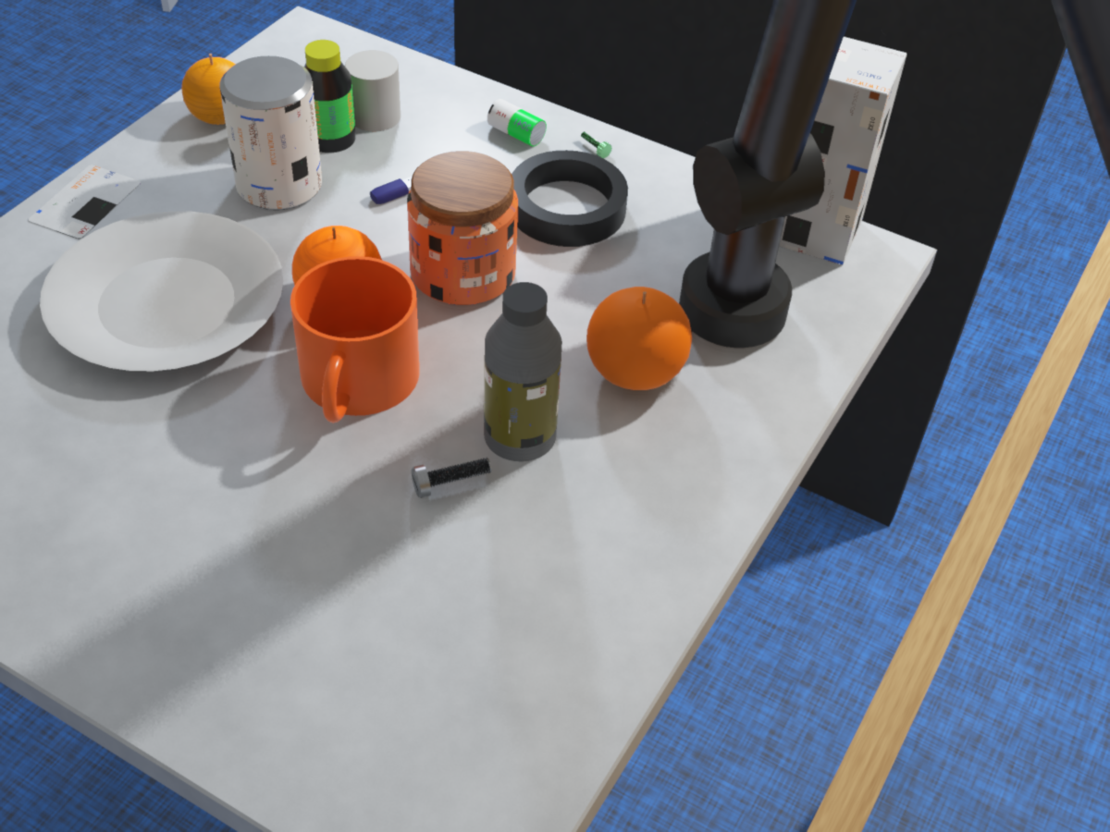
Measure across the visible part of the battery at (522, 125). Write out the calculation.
Real span ≈ 5.6 cm
Edges: (489, 109), (543, 136)
Span in the image = √((543 - 489)² + (136 - 109)²) = 60 px
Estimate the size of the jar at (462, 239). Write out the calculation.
Real span ≈ 12.0 cm
Edges: (462, 151), (462, 304)
Span in the image = 304 - 151 = 153 px
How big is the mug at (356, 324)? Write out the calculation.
Real span ≈ 11.9 cm
Edges: (347, 257), (369, 414)
Span in the image = √((369 - 347)² + (414 - 257)²) = 159 px
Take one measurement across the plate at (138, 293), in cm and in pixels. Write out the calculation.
Real span ≈ 18.5 cm
Edges: (40, 304), (282, 277)
Span in the image = √((282 - 40)² + (304 - 277)²) = 244 px
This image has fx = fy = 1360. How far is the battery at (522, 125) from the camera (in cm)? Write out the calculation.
Distance from the camera = focal length · real span / span in the image = 1360 · 5.6 / 60 = 126.9 cm
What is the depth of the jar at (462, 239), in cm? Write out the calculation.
Distance from the camera = focal length · real span / span in the image = 1360 · 12.0 / 153 = 106.7 cm
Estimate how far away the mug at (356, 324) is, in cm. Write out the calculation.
Distance from the camera = focal length · real span / span in the image = 1360 · 11.9 / 159 = 101.8 cm
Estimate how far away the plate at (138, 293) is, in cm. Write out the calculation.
Distance from the camera = focal length · real span / span in the image = 1360 · 18.5 / 244 = 103.1 cm
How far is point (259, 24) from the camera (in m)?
2.648
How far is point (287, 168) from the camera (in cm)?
113.4
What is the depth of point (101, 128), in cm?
240.3
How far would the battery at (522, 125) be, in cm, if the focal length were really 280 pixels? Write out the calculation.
Distance from the camera = focal length · real span / span in the image = 280 · 5.6 / 60 = 26.1 cm
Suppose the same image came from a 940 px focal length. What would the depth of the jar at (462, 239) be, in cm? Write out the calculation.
Distance from the camera = focal length · real span / span in the image = 940 · 12.0 / 153 = 73.7 cm
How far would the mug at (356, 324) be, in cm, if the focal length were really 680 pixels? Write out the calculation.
Distance from the camera = focal length · real span / span in the image = 680 · 11.9 / 159 = 50.9 cm
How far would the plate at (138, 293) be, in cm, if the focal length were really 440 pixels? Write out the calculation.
Distance from the camera = focal length · real span / span in the image = 440 · 18.5 / 244 = 33.4 cm
